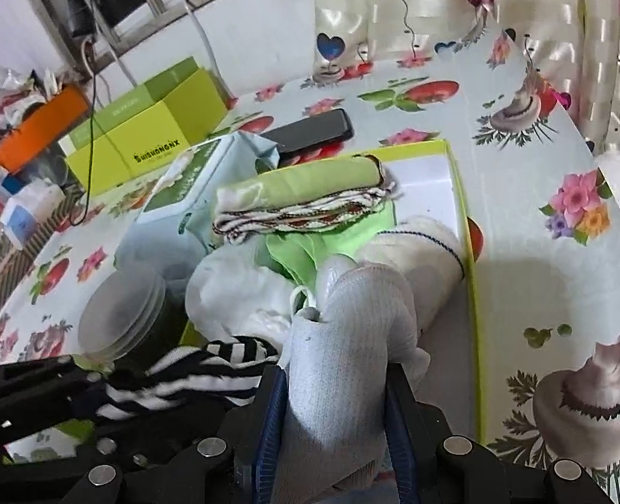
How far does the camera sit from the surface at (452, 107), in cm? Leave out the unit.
34
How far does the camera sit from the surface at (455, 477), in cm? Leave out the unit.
6
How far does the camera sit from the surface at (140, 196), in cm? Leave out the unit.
48
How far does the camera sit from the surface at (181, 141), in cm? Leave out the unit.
50
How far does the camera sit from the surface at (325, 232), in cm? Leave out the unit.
23
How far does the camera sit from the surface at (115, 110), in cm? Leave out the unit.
47
